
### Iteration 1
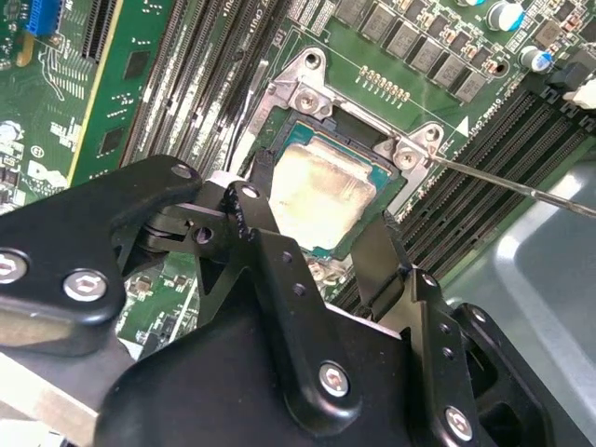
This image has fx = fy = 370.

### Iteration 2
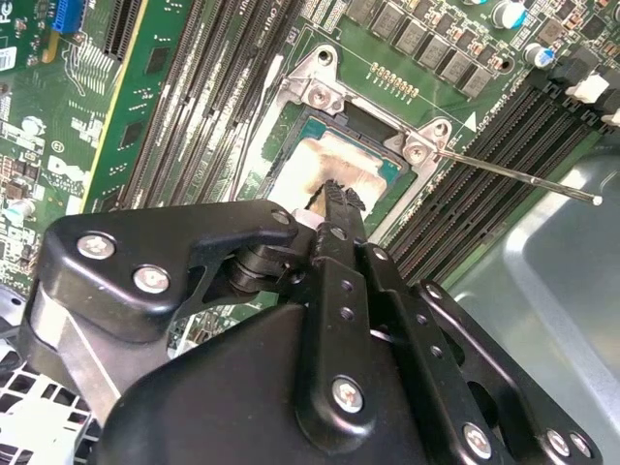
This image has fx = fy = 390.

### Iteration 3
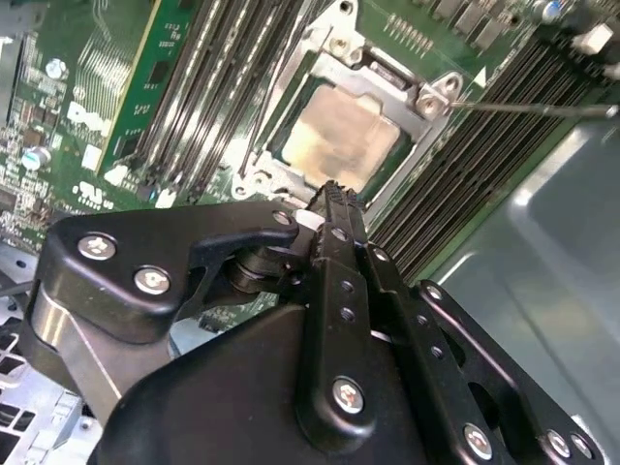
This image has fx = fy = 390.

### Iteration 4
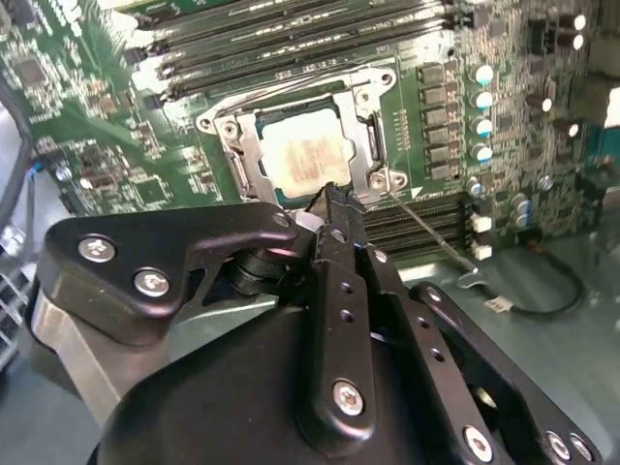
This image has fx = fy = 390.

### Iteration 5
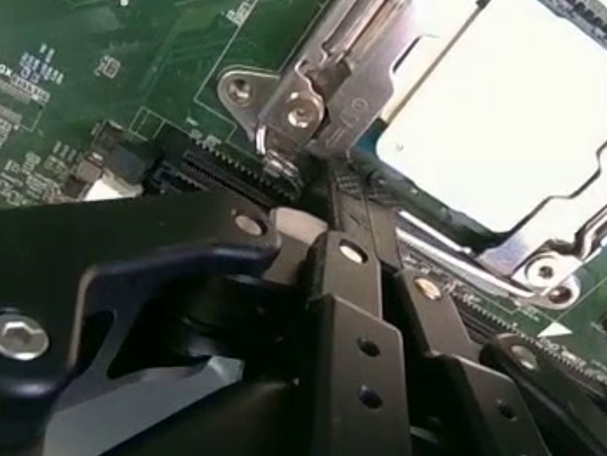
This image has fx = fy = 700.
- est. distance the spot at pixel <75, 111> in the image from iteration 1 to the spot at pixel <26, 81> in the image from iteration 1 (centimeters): 1.9
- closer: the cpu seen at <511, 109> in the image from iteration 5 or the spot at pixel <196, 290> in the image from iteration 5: spot at pixel <196, 290> in the image from iteration 5
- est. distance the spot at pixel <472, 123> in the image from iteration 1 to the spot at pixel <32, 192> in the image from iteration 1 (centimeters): 19.2
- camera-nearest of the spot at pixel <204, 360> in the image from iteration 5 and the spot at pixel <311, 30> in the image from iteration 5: spot at pixel <204, 360> in the image from iteration 5
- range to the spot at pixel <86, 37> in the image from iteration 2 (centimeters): 14.1
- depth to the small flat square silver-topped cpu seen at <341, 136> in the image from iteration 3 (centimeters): 17.2
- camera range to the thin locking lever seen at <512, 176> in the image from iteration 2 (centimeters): 11.9
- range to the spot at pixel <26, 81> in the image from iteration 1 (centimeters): 13.8
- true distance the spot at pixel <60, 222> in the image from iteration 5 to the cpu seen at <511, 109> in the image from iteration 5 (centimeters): 9.1
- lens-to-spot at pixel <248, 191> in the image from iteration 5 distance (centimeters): 15.6
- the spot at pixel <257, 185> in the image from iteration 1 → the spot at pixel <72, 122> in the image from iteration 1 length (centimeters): 8.5
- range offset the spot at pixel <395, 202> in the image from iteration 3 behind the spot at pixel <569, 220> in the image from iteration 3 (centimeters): 3.2
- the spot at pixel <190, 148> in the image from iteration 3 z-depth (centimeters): 17.9
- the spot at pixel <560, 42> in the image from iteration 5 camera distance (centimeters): 13.1
